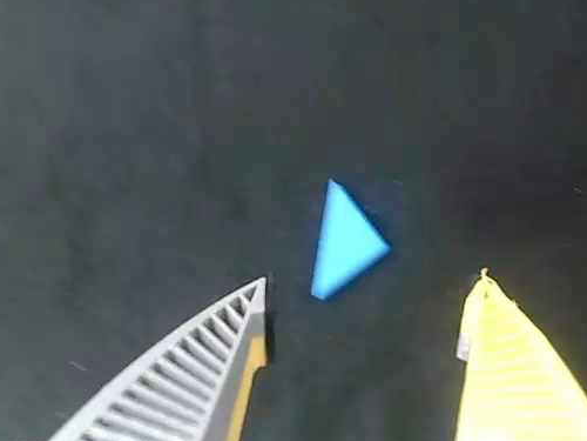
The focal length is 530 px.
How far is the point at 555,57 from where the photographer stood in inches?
8.16

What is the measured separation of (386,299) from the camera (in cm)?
21.4

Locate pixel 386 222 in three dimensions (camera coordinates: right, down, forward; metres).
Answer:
(0.038, 0.001, 0.217)

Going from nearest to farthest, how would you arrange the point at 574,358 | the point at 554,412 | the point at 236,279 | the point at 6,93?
the point at 554,412, the point at 574,358, the point at 236,279, the point at 6,93

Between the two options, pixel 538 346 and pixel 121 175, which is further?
pixel 121 175

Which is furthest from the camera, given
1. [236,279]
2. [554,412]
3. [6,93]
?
[6,93]

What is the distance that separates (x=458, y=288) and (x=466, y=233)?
2.2 cm

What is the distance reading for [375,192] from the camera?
219 millimetres

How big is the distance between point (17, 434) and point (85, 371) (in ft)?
0.15

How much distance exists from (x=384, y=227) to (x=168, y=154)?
0.10 meters

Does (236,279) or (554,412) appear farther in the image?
(236,279)

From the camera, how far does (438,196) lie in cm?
21.3

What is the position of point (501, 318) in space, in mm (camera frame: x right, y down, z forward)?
(41, 19, 107)

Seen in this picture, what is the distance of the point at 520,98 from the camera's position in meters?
0.21

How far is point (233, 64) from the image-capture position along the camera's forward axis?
0.24m

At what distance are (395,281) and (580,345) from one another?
70mm

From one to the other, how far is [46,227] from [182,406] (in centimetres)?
19.1

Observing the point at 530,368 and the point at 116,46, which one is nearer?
the point at 530,368

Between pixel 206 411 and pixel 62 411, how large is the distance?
0.614ft

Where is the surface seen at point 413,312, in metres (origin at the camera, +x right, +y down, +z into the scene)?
(0.048, 0.036, 0.212)

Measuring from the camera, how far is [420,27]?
0.22 m

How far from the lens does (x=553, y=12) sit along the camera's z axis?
20.9cm

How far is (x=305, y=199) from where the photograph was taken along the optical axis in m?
0.23
